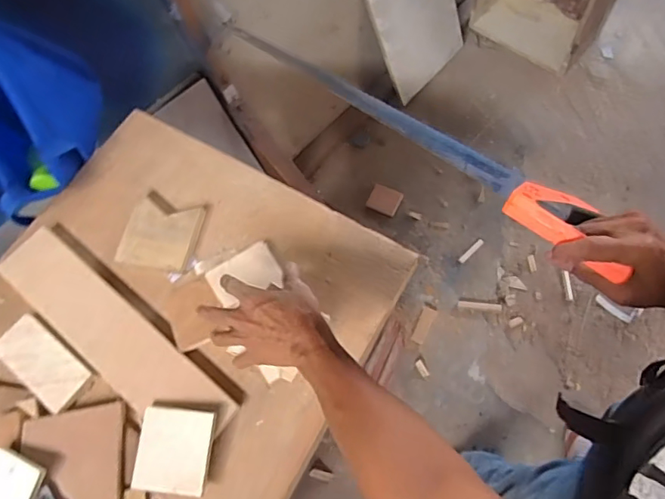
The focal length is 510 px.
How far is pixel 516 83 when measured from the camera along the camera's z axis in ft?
5.500

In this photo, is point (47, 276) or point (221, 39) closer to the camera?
point (47, 276)

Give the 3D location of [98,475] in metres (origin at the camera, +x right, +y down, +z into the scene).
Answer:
(-0.272, 0.263, 0.668)

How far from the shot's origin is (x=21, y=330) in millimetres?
738

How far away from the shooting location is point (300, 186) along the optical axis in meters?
1.365

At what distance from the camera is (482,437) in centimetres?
131.6

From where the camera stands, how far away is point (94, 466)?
67.1 centimetres

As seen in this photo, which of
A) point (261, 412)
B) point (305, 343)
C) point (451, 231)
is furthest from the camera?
point (451, 231)

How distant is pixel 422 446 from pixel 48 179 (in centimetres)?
65.5

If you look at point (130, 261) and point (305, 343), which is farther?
point (130, 261)

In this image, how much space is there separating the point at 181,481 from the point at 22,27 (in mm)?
658

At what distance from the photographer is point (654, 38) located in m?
1.678

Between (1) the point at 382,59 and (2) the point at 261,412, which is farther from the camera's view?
(1) the point at 382,59

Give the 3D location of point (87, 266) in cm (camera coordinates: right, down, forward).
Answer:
(-33.8, 2.0, 76.1)

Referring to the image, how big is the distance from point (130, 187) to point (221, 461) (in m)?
0.420

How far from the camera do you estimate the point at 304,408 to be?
2.181 feet

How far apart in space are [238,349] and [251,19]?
0.888 meters

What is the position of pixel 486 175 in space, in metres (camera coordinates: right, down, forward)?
(0.157, -0.075, 0.501)

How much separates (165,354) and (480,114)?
135.0 centimetres

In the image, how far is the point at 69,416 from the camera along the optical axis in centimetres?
69.0

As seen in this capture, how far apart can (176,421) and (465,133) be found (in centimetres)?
134.3

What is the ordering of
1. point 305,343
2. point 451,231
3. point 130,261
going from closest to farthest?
point 305,343, point 130,261, point 451,231

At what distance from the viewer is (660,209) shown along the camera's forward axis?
1485 mm
